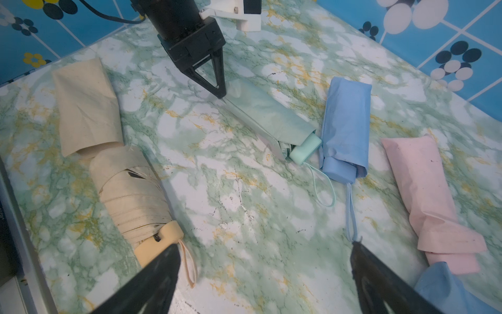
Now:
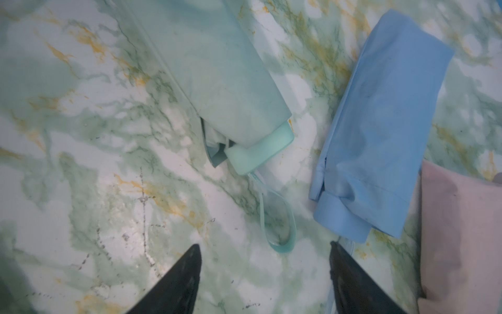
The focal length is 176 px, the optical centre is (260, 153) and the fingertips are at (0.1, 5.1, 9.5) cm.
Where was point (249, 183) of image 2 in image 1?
[285, 165]
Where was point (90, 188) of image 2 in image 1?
[214, 177]
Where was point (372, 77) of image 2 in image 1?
[333, 104]
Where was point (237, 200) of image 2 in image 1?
[281, 174]
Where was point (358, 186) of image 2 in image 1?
[337, 147]
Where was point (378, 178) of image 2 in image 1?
[345, 141]
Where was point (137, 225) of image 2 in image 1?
[236, 192]
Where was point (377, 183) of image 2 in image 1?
[345, 143]
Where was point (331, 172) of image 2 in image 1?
[325, 147]
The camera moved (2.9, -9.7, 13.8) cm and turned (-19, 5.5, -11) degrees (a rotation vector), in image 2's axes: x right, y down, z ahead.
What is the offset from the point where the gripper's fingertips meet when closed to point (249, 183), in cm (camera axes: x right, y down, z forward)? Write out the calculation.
Match in image 1: (285, 165)
Lens distortion: small
With the camera's turn undone = (285, 165) rotated by (19, -5.5, 11) degrees = (271, 109)
Shift in y = 109 − 183 = -74 px
Pixels from centre = 109 − 153 = -44 px
Depth = (focal length × move down − pixels from centre × move ahead) / shift = (176 × (-9.7) − (-44) × 13.8) / (-74) = (-1707.2 − (-607.2)) / (-74) = -1100 / (-74) = 14.9 cm
Right of the camera ≈ -1.0 cm
Down from the camera ≈ 2.4 cm
From the fingertips = (right, down, depth) − fingertips = (-1.0, 2.4, 14.9) − (0.1, 5.1, 9.5) = (-1.1, -2.7, 5.4) cm
Between the fingers? no
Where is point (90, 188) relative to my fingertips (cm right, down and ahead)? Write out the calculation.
Match in image 1: (214, 177)
Lens distortion: small
With the camera's turn undone = (214, 177) rotated by (19, -5.5, 11) degrees = (196, 107)
Shift in x = 196 − 90 = 106 px
Pixels from centre = 196 − 260 = -64 px
Depth = (focal length × move right − pixels from centre × move ahead) / shift = (176 × 2.9 − (-64) × 13.8) / 106 = (510.4 − (-883.2)) / 106 = 1393.6 / 106 = 13.1 cm
Right of the camera ≈ -12.8 cm
Down from the camera ≈ 2.4 cm
From the fingertips = (right, down, depth) − fingertips = (-12.8, 2.4, 13.1) − (0.1, 5.1, 9.5) = (-12.9, -2.7, 3.6) cm
Between the fingers? no
